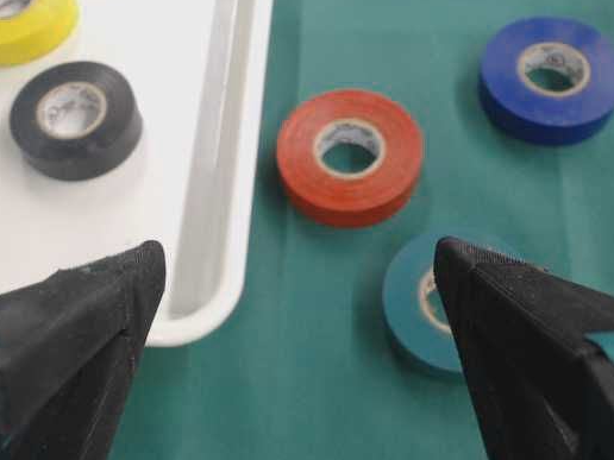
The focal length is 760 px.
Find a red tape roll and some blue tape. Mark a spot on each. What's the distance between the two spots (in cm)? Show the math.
Red tape roll: pixel (361, 199), depth ≈ 37.3 cm
Blue tape: pixel (549, 118), depth ≈ 38.8 cm
Offset in the image plane ≈ 10.7 cm
Depth offset = 38.8 - 37.3 = 1.5 cm
Distance = sqrt(offset in the image plane^2 + depth offset^2) = sqrt(10.7^2 + 1.5^2) = 10.8 cm
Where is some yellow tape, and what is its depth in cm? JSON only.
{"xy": [8, 11], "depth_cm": 45.8}
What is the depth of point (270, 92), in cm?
42.9
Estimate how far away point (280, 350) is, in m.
0.36
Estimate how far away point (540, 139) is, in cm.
39.8
